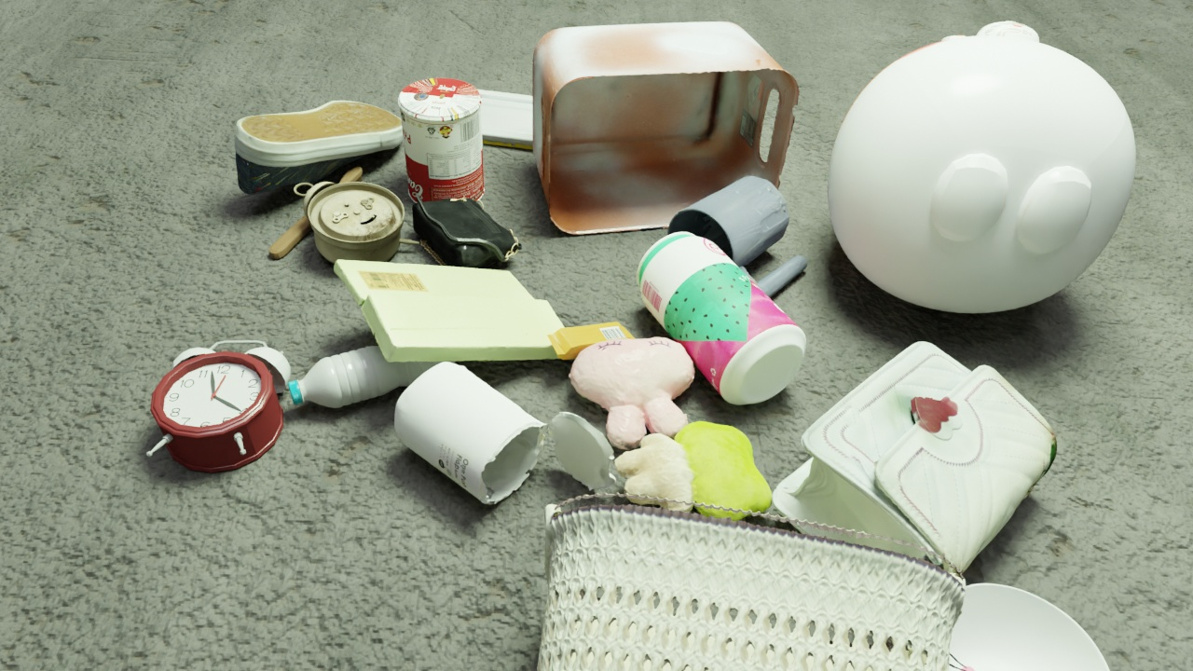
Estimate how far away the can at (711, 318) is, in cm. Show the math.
Opposite edges: (650, 246), (784, 387)
Physical size: about 17.7 cm
Size in the image = sqrt((784 - 650)^2 + (387 - 246)^2) = 195 px
Focal length: about 860 px
Depth = focal length * physical size / size in the image = 860 * 17.7 / 195 = 78.1 cm
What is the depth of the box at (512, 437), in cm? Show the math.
Opposite edges: (399, 396), (613, 489)
Physical size: about 18.0 cm
Size in the image = sqrt((613 - 399)^2 + (489 - 396)^2) = 233 px
Depth = focal length * physical size / size in the image = 860 * 18.0 / 233 = 66.4 cm
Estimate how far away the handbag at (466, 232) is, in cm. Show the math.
Opposite edges: (415, 232), (512, 232)
Physical size: about 10.0 cm
Size in the image = 512 - 415 = 97 px
Depth = focal length * physical size / size in the image = 860 * 10.0 / 97 = 88.7 cm
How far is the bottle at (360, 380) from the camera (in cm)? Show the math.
Opposite edges: (293, 402), (434, 362)
Physical size: about 12.6 cm
Size in the image = sqrt((434 - 293)^2 + (402 - 362)^2) = 147 px
Depth = focal length * physical size / size in the image = 860 * 12.6 / 147 = 73.7 cm
